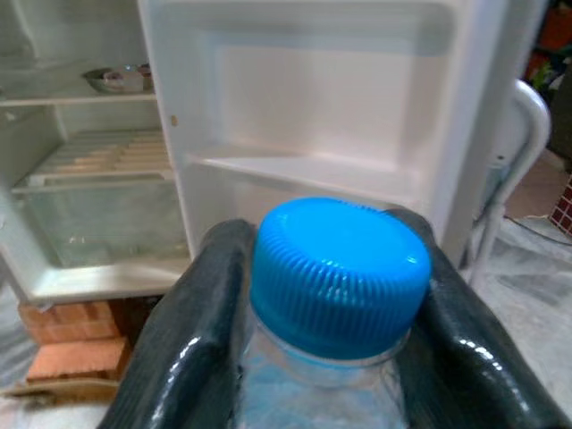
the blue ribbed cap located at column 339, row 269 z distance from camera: 5.8 centimeters.
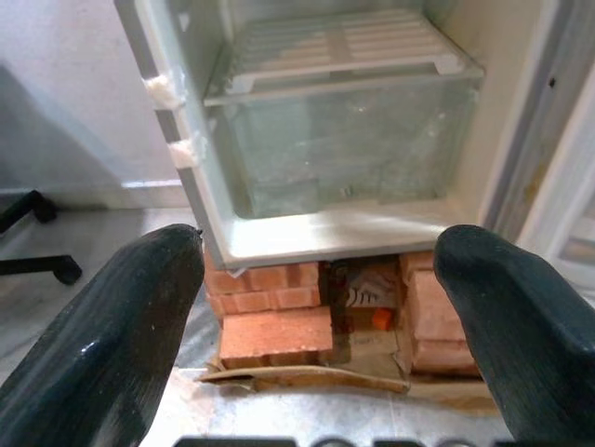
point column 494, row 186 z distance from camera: 52.2 centimeters.
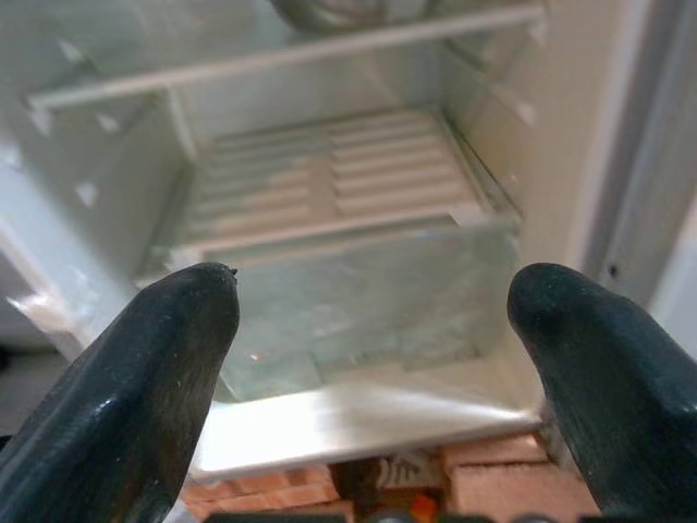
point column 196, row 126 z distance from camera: 60.1 centimeters.
